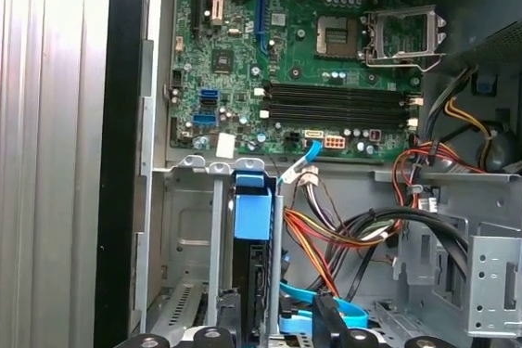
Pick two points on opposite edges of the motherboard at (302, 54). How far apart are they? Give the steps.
True span ≈ 24.7 cm
Endpoints: (172, 54), (436, 54)
Span in pixels = 436 − 172 = 264 px
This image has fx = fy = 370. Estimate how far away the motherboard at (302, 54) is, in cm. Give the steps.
Distance = focal length × true span / span in pixels = 370 × 24.7 / 264 = 34.6 cm
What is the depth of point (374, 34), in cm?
35.3
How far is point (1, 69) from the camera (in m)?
0.37
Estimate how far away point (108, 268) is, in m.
0.20
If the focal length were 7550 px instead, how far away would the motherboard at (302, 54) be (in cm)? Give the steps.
Distance = focal length × true span / span in pixels = 7550 × 24.7 / 264 = 706.4 cm
